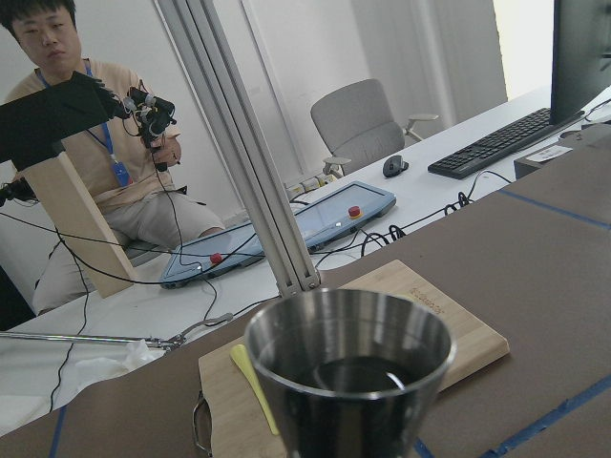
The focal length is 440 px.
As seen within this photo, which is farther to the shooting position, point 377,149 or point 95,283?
point 377,149

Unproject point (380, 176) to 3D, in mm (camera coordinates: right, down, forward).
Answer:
(227, -166, 1353)

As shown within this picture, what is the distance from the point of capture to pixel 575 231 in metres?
0.619

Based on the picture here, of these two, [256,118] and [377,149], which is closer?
[256,118]

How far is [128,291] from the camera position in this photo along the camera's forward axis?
1.230 m

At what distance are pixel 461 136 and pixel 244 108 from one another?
3.398ft

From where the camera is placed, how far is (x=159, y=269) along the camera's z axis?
50.91 inches

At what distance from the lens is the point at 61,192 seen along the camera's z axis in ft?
3.712

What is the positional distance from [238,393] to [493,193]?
55.8 cm

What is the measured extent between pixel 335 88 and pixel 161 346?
2142 millimetres

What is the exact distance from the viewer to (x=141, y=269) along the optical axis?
133.9 centimetres

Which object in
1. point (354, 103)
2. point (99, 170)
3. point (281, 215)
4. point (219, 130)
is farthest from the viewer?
point (354, 103)

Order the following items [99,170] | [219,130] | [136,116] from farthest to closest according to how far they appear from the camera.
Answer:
[99,170] → [136,116] → [219,130]

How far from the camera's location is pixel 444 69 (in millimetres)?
2471

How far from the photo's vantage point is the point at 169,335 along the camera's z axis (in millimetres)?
949

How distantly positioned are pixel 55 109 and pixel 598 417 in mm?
1184

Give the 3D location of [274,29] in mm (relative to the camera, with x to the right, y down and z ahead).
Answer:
(-174, -1115, 2443)

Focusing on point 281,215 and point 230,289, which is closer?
point 281,215

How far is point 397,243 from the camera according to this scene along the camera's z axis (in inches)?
29.57

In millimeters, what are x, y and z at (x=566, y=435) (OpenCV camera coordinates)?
(222, 174, 376)

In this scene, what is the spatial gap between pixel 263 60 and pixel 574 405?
2.396m

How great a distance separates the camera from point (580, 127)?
3.800 ft

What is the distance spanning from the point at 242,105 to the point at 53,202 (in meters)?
0.790
